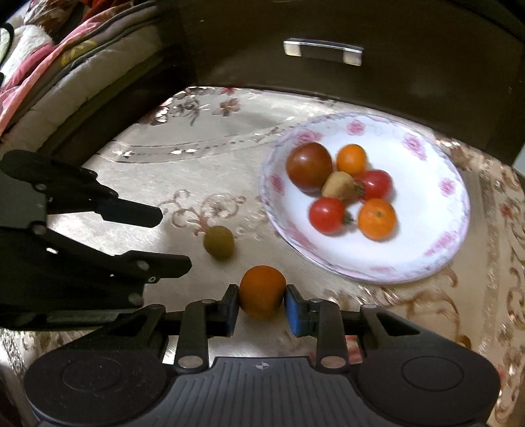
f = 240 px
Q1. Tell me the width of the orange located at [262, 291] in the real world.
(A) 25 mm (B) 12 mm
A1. A

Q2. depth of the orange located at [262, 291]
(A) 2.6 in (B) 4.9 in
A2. B

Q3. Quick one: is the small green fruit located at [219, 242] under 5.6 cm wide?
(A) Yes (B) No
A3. A

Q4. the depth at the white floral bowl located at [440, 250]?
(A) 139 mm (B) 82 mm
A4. A

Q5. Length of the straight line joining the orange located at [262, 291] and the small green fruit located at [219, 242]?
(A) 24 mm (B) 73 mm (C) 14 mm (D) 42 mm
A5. B

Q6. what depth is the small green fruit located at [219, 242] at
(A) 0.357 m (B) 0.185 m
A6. B

